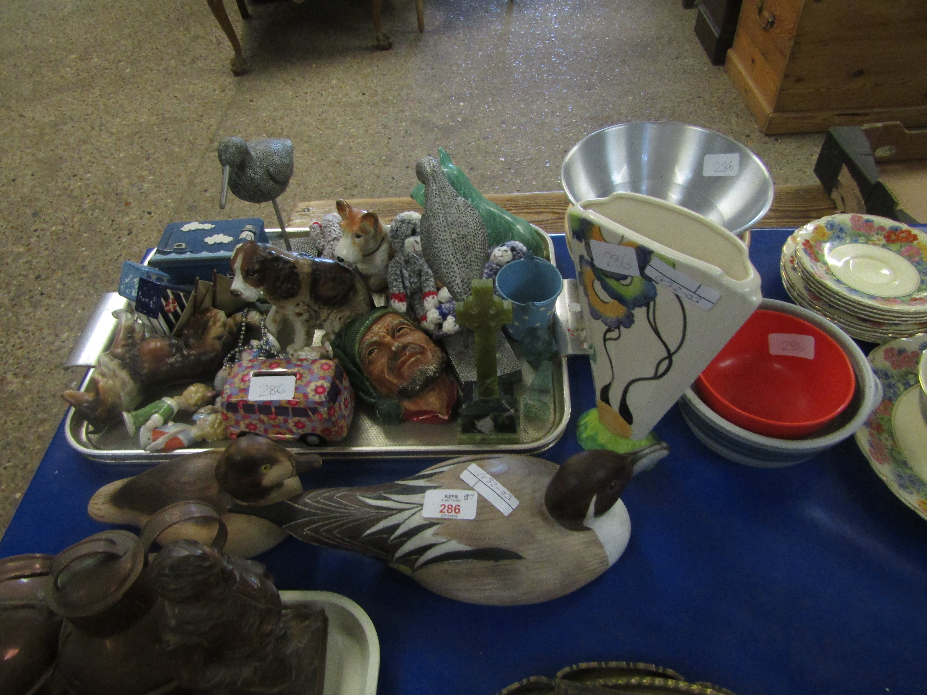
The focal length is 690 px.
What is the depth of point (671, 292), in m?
0.478
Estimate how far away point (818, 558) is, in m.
0.605
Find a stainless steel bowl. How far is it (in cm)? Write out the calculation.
Location: (671, 170)
Edges: (567, 153), (771, 188)
Size in the image = sqrt((771 - 567)^2 + (188 - 153)^2) = 207 px
Actual size: about 25.0 cm
Depth = focal length * actual size / size in the image = 690 * 25.0 / 207 = 83.3 cm
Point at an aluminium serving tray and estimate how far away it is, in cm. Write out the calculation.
Location: (361, 424)
Edges: (69, 409), (569, 401)
Size in the image = sqrt((569 - 69)^2 + (409 - 401)^2) = 500 px
Actual size: about 48.9 cm
Depth = focal length * actual size / size in the image = 690 * 48.9 / 500 = 67.5 cm
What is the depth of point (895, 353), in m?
0.669
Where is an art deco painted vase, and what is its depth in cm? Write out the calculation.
Location: (653, 300)
Edges: (642, 437), (659, 200)
Size in the image = sqrt((659 - 642)^2 + (437 - 200)^2) = 238 px
Actual size: about 17.7 cm
Depth = focal length * actual size / size in the image = 690 * 17.7 / 238 = 51.3 cm
